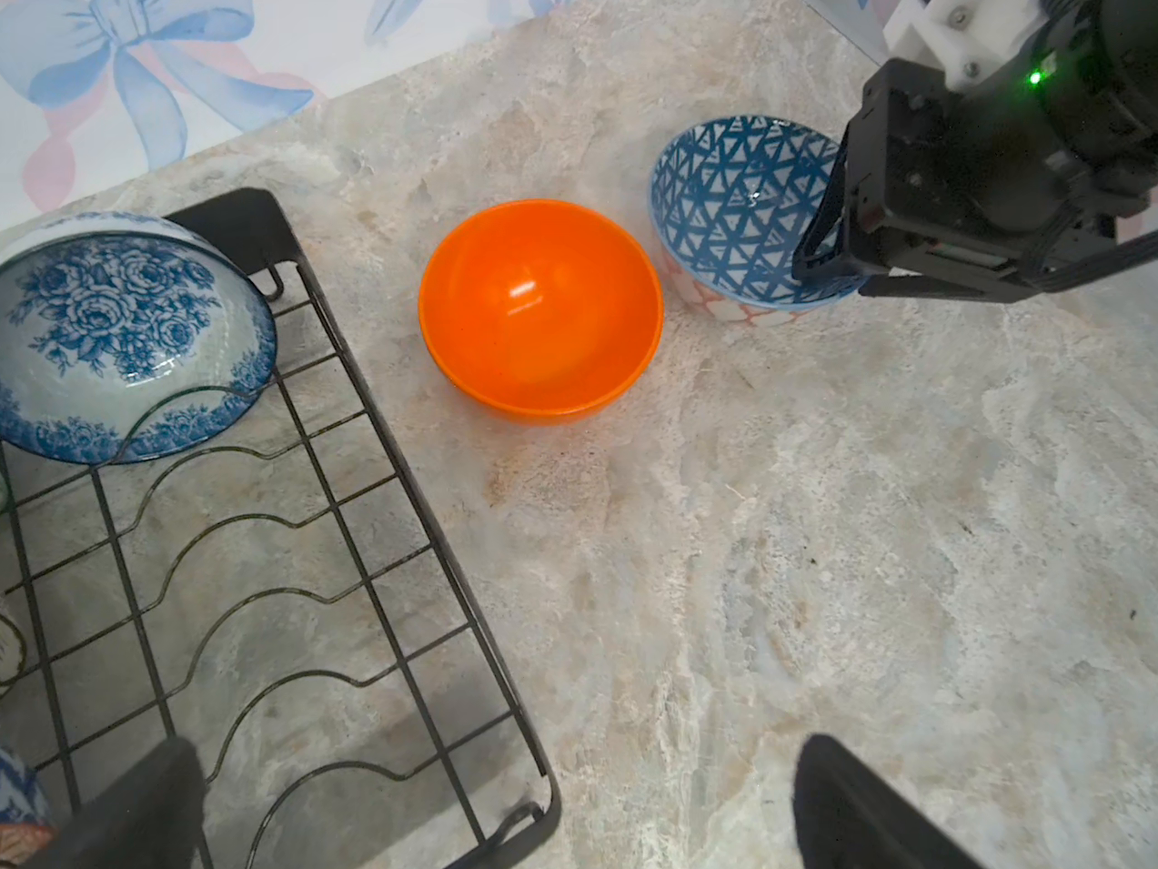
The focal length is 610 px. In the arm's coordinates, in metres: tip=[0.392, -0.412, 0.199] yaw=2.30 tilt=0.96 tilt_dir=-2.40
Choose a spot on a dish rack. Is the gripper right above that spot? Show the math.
Dish rack: pixel (417, 811)
Where the gripper would land: (499, 772)
Error right in the image: about -0.033 m
Error up in the image: about -0.012 m
Image right, in the arm's axes = (cos(yaw), sin(yaw)) = (cos(2.30), sin(2.30)) = (-0.666, 0.746)
Image up, in the arm's axes = (-sin(yaw), cos(yaw)) = (-0.746, -0.666)
Move = error right * image right + error up * image up = -0.033 * (-0.666, 0.746) + (-0.012) * (-0.746, -0.666) = (0.031, -0.017) m
Goal = tip + move = (0.392, -0.412) + (0.031, -0.017) = (0.423, -0.429) m
Distance to move = sqrt(0.031^2 + (-0.017)^2) = 0.035 m
Lined up (within 0.02 m)? 0.035 >= 0.02, so no
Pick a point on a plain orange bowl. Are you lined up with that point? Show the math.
Plain orange bowl: pixel (539, 303)
Where the gripper would land: (499, 772)
Error right in the image: about 0.024 m
Error up in the image: about 0.198 m
Image right, in the arm's axes = (cos(yaw), sin(yaw)) = (cos(2.30), sin(2.30)) = (-0.666, 0.746)
Image up, in the arm's axes = (-sin(yaw), cos(yaw)) = (-0.746, -0.666)
Move = error right * image right + error up * image up = 0.024 * (-0.666, 0.746) + 0.198 * (-0.746, -0.666) = (-0.164, -0.114) m
Goal = tip + move = (0.392, -0.412) + (-0.164, -0.114) = (0.228, -0.526) m
Distance to move = sqrt((-0.164)^2 + (-0.114)^2) = 0.200 m
Lined up (within 0.02 m)? 0.200 >= 0.02, so no
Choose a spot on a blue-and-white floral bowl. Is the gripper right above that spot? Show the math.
Blue-and-white floral bowl: pixel (115, 333)
Where the gripper would land: (499, 772)
Error right in the image: about -0.182 m
Error up in the image: about 0.176 m
Image right, in the arm's axes = (cos(yaw), sin(yaw)) = (cos(2.30), sin(2.30)) = (-0.666, 0.746)
Image up, in the arm's axes = (-sin(yaw), cos(yaw)) = (-0.746, -0.666)
Move = error right * image right + error up * image up = -0.182 * (-0.666, 0.746) + 0.176 * (-0.746, -0.666) = (-0.010, -0.253) m
Goal = tip + move = (0.392, -0.412) + (-0.010, -0.253) = (0.382, -0.665) m
Distance to move = sqrt((-0.010)^2 + (-0.253)^2) = 0.253 m
Lined up (within 0.02 m)? 0.253 >= 0.02, so no
